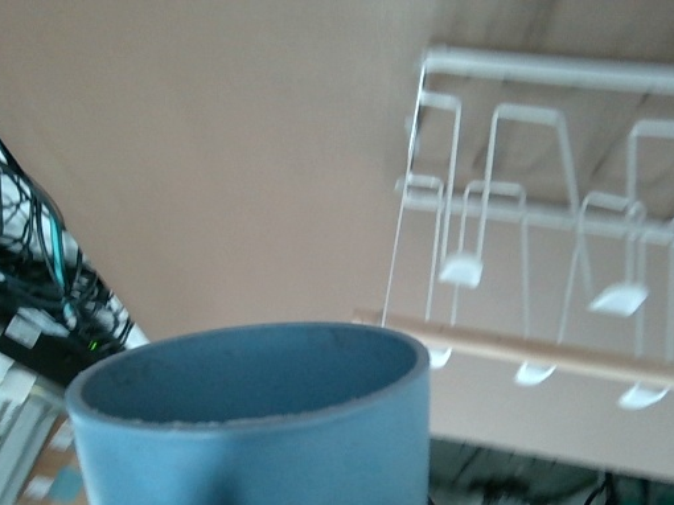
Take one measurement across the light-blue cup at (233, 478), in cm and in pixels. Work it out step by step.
True size ≈ 6.4 cm
Edges: (85, 478), (427, 478)
Size in the image = 427 - 85 = 342 px
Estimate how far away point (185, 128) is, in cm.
43.9
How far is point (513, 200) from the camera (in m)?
0.418
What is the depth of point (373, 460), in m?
0.084
